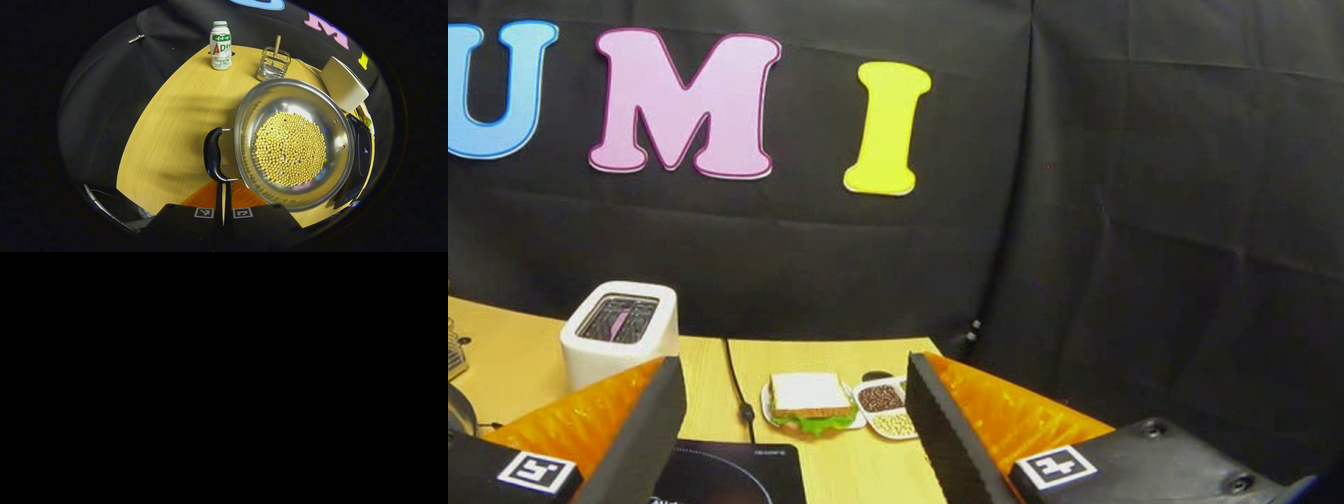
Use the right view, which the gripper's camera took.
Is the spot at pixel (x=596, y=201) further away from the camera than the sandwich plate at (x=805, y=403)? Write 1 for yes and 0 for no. 1
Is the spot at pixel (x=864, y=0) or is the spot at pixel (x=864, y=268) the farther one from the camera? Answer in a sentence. The spot at pixel (x=864, y=268) is the farther one.
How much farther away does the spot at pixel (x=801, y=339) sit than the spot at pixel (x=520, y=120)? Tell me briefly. 15.2 inches behind.
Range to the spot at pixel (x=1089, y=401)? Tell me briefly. Somewhere near 36.8 inches.
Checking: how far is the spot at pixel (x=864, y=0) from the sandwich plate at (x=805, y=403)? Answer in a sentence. They're about 33.9 inches apart.
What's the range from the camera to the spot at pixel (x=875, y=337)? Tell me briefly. About 42.9 inches.
